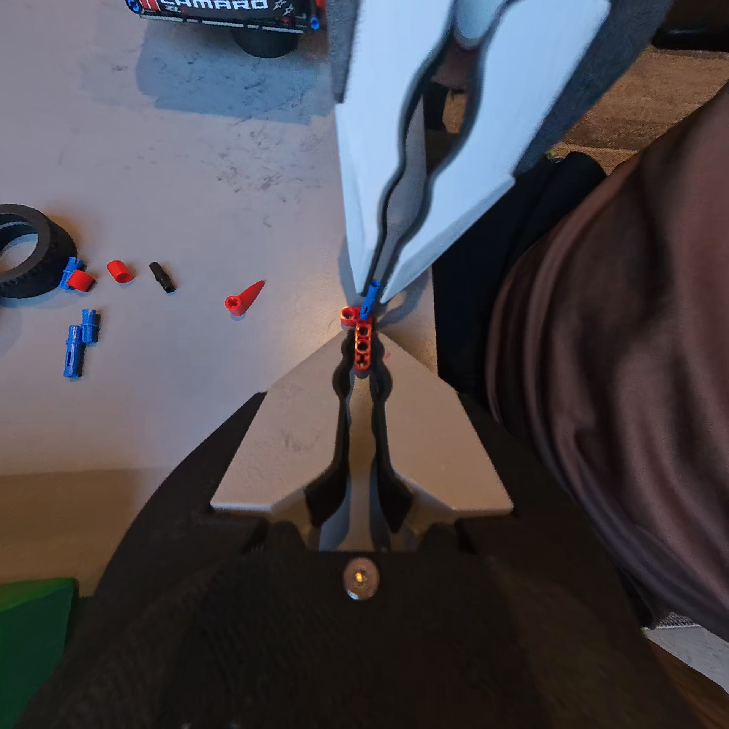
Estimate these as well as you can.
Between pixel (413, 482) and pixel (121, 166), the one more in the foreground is pixel (413, 482).
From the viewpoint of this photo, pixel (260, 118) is eighteen centimetres away.
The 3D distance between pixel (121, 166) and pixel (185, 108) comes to five centimetres.
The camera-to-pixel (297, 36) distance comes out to twenty centimetres.
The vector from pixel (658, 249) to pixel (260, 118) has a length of twenty-three centimetres.
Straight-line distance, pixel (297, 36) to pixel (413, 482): twenty-seven centimetres.
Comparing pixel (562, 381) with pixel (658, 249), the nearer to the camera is pixel (658, 249).
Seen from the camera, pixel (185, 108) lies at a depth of eighteen centimetres.
